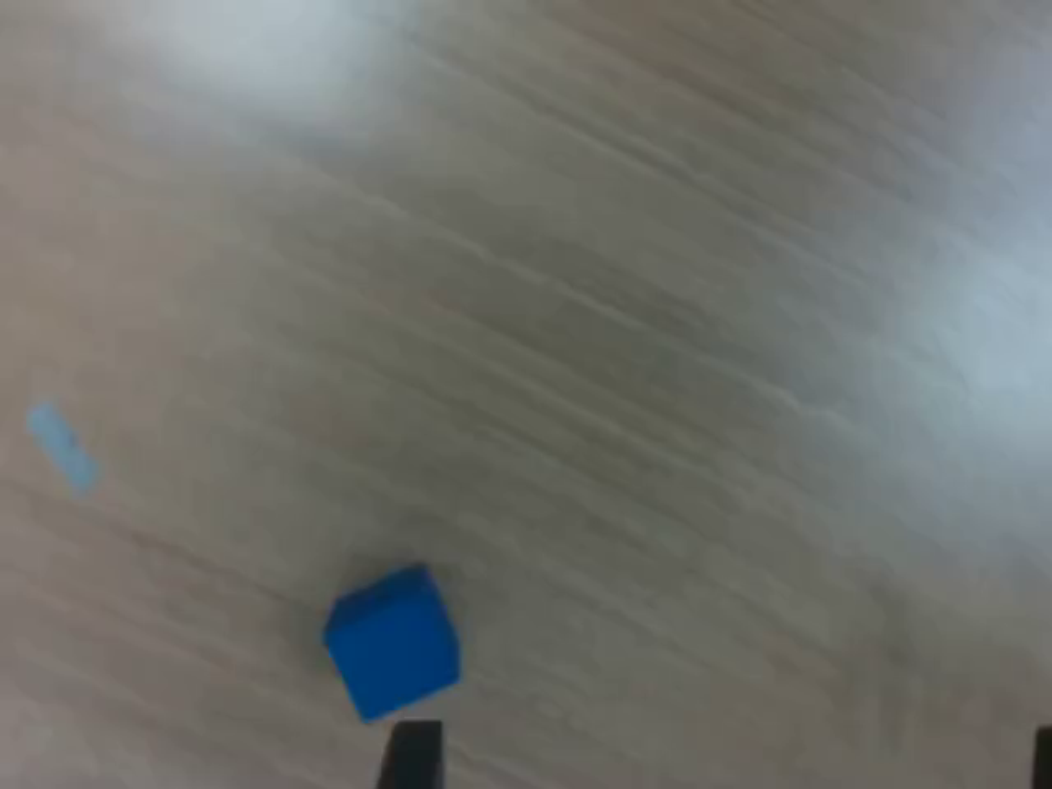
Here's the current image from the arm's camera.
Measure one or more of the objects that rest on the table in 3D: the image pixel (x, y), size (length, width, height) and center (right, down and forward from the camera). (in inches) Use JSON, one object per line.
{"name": "blue cube", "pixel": [393, 641], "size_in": [1.1, 1.1, 1.0], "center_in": [-1.3, 2.4, 10.0]}

